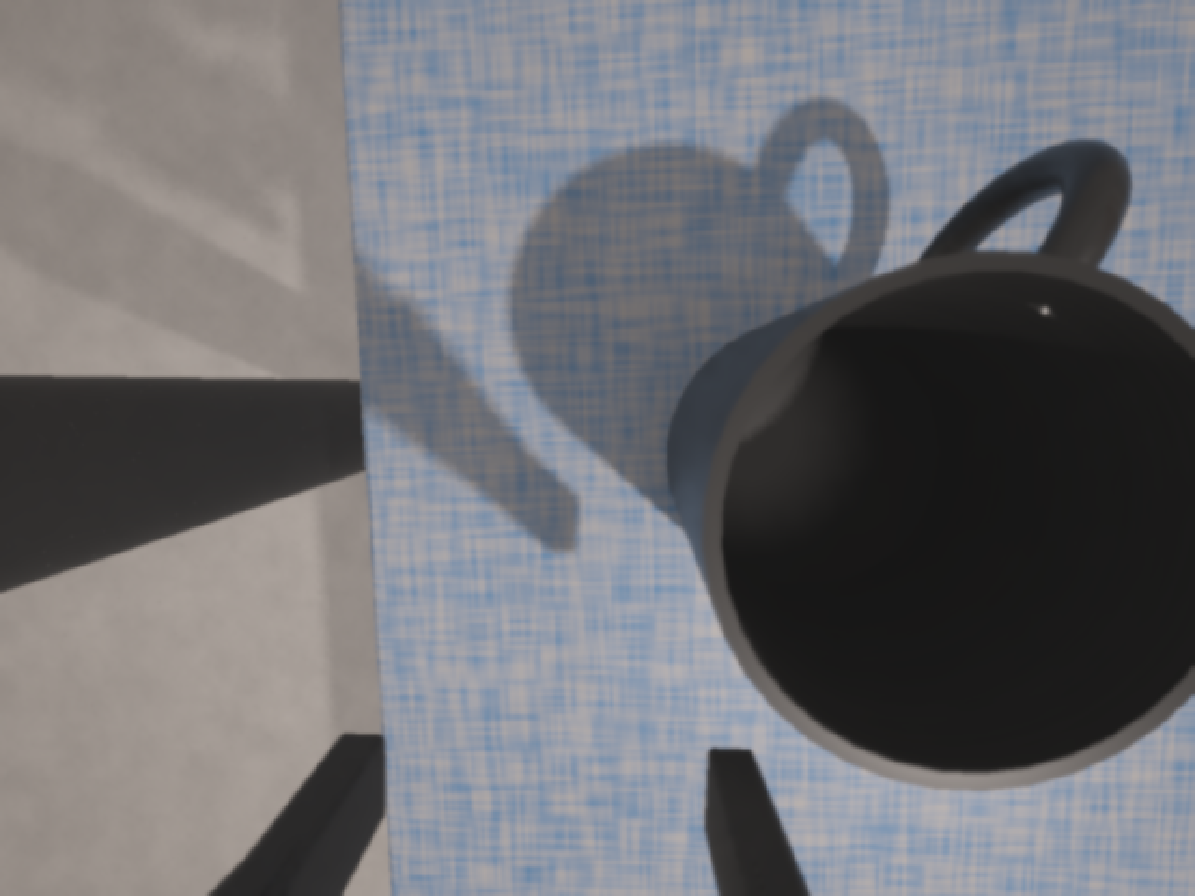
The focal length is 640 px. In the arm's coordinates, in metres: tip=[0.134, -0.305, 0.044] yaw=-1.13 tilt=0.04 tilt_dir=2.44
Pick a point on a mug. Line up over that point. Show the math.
Mug: pixel (958, 497)
Spot straight below the gripper: (580, 616)
Error right in the picture ≈ 0.109 m
Error up in the picture ≈ 0.047 m
Picture right, in the arm's axes = (cos(yaw), sin(yaw)) = (cos(-1.13), sin(-1.13)) = (0.427, -0.904)
Picture up, in the arm's axes = (-sin(yaw), cos(yaw)) = (0.904, 0.427)
Move = error right × picture right + error up × picture up = 0.109 × (0.427, -0.904) + 0.047 × (0.904, 0.427) = (0.089, -0.078) m
New position = tip + move = (0.134, -0.305) + (0.089, -0.078) = (0.223, -0.383) m
Distance to move = √(0.089² + (-0.078)²) = 0.118 m
Lined up to begin with (within 0.02 m)? 0.118 ≥ 0.02, so no
